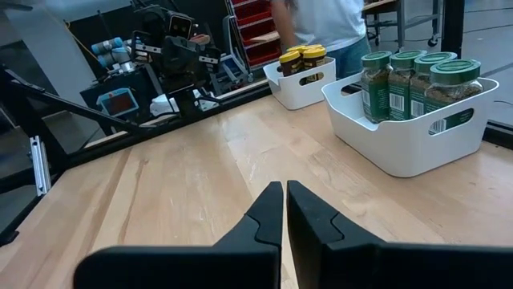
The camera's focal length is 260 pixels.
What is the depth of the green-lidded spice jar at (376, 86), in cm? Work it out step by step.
Physical size: about 4.1 cm
Edge pixels: (361, 86), (388, 87)
Size in the image = sqrt((388 - 361)^2 + (87 - 86)^2) = 27 px
Distance = focal length * physical size / size in the image = 260 * 4.1 / 27 = 39.5 cm
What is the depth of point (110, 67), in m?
2.894
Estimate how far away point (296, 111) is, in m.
0.586
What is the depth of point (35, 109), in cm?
61.7
